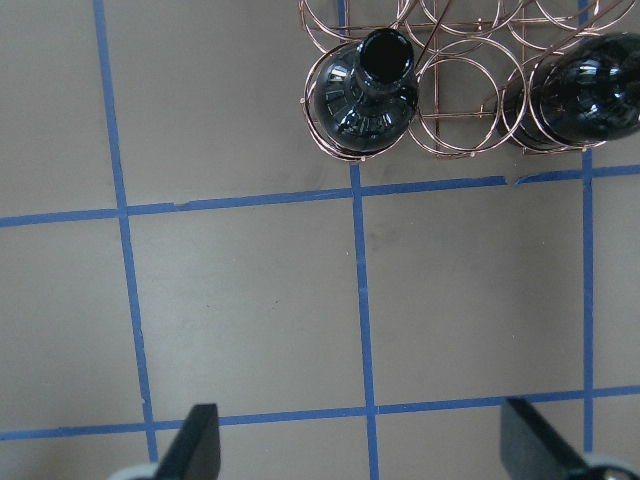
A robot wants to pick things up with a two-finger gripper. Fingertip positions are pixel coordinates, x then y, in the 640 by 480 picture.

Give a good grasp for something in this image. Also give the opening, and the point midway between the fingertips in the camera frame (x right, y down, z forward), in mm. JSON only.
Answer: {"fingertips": [[449, 8], [503, 79]], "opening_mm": 81, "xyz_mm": [137, -175, 419]}

